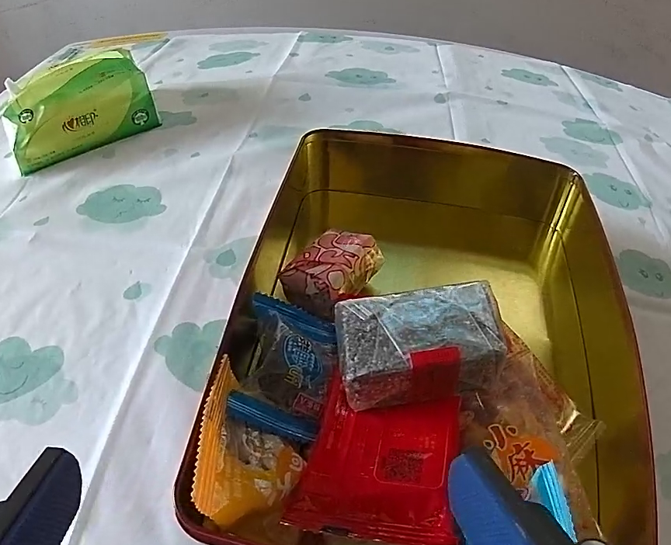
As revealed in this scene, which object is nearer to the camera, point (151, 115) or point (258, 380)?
point (258, 380)

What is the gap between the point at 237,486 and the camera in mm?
140

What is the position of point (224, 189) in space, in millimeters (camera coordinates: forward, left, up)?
(324, 76, 58)

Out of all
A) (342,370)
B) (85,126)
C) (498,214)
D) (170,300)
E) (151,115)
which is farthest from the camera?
(151,115)

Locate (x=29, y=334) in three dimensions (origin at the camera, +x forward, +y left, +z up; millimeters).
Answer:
(237, 177, -33)

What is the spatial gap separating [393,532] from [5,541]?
123 mm

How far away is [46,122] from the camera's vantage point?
0.336 meters

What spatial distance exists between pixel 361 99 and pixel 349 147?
15.6 cm

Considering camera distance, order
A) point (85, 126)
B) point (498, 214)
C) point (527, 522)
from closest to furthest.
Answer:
point (527, 522), point (498, 214), point (85, 126)

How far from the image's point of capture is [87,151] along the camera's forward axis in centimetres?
36.6

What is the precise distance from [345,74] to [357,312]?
0.356 metres

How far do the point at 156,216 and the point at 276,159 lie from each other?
0.099m

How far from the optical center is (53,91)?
340 millimetres

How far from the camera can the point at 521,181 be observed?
28.4 cm

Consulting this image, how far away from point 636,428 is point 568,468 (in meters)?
0.035

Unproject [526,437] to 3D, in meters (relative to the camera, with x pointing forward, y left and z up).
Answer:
(0.169, -0.076, -0.062)

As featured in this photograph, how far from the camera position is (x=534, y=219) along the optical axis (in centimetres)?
30.2

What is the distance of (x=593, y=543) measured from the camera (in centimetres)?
6.9

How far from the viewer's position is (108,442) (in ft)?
0.642

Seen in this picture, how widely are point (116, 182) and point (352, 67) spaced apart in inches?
10.86

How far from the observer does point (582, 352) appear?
0.778 feet

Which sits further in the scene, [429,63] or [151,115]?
[429,63]

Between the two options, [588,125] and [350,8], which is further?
[350,8]
